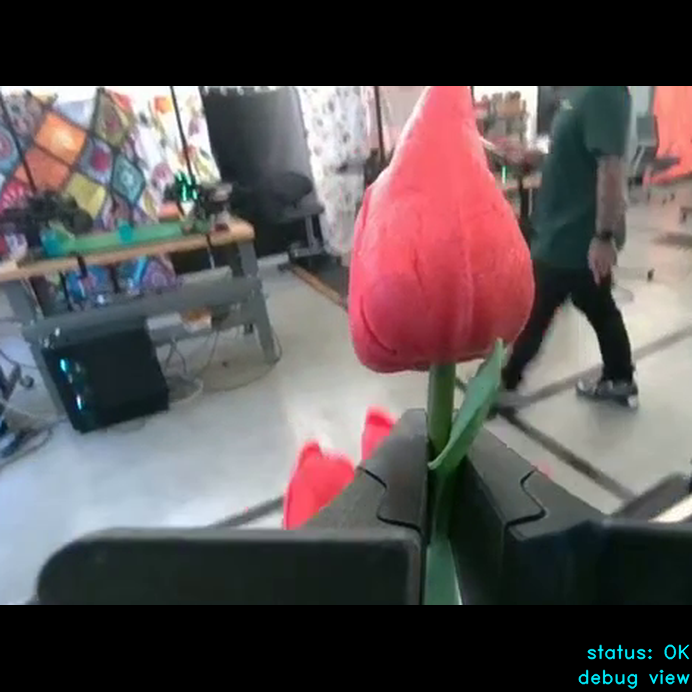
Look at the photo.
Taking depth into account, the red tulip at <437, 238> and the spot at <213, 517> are 2.0 meters apart.
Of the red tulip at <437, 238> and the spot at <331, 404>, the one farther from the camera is the spot at <331, 404>.
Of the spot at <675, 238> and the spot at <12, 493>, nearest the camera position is the spot at <12, 493>.
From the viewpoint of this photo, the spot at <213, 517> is 1.9 meters away.
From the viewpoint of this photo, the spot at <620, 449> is 1.9 meters away.
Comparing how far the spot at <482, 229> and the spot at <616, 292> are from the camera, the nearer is the spot at <482, 229>.
